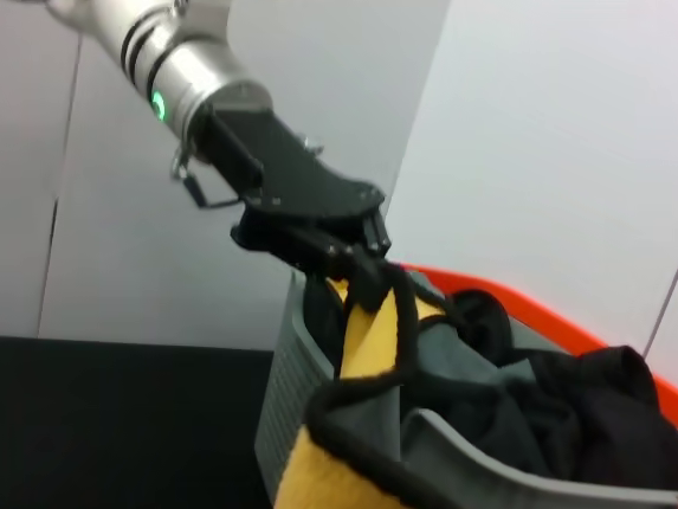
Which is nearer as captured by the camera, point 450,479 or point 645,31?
point 450,479

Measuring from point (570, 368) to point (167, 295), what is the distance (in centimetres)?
45.8

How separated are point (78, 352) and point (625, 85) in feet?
1.97

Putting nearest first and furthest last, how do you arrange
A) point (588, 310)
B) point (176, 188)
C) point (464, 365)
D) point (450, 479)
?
point (450, 479), point (464, 365), point (588, 310), point (176, 188)

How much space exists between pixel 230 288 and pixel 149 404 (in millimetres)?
197

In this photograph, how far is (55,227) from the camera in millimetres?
754

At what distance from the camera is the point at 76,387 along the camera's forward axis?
2.279ft

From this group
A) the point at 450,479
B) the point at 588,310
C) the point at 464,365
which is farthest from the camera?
the point at 588,310

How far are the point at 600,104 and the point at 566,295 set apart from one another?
0.18 m

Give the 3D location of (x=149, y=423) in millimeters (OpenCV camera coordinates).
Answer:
(-177, 158, 673)

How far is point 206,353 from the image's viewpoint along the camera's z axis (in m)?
0.84

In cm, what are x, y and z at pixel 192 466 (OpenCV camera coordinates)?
(-12.8, 18.5, 62.7)

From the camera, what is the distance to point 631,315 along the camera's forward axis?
62.2 centimetres

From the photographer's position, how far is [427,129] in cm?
86.4

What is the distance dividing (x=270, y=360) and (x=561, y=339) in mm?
360

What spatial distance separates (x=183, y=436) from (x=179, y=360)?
0.501 feet

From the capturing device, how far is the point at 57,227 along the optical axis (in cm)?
75.5

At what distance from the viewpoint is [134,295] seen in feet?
2.67

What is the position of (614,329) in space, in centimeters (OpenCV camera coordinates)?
(24.1, 6.6, 63.4)

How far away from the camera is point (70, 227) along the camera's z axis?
0.76 m

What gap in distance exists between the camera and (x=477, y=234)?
0.78m

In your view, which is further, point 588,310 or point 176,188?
point 176,188

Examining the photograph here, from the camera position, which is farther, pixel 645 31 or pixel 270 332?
pixel 270 332
